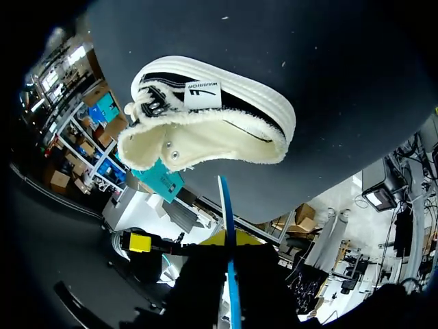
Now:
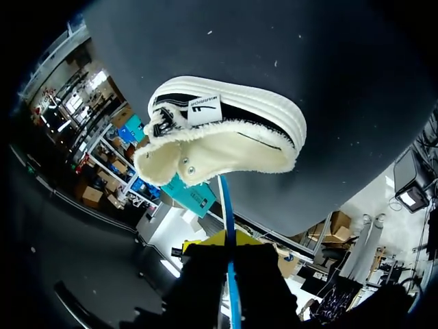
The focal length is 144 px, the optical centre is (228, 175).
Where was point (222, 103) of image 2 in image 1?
[222, 90]
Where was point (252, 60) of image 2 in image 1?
[260, 55]
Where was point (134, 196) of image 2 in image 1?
[100, 180]
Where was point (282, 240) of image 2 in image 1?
[248, 228]
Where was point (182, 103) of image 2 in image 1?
[176, 84]
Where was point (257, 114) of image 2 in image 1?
[256, 107]
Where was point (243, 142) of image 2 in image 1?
[232, 131]
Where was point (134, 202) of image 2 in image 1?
[100, 186]
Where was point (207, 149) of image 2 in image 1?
[193, 134]
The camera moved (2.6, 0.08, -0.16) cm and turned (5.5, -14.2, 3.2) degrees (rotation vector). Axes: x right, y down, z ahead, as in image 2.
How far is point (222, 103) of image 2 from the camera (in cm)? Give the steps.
Same point in image 1: (222, 90)
Lens distortion: too large to triangulate
Depth ~ 12.7 cm
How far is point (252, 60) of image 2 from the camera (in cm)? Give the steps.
Same point in image 1: (260, 55)
Lens distortion: too large to triangulate
Depth ~ 10.0 cm
